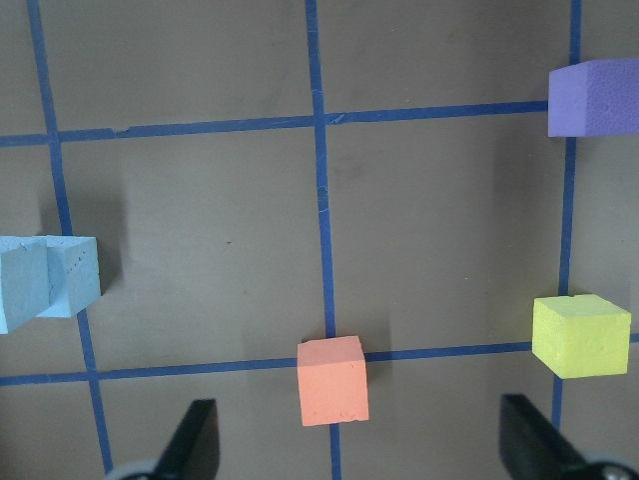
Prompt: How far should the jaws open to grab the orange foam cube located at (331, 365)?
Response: about 5.9 centimetres

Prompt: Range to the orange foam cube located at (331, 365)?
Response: about 41.0 centimetres

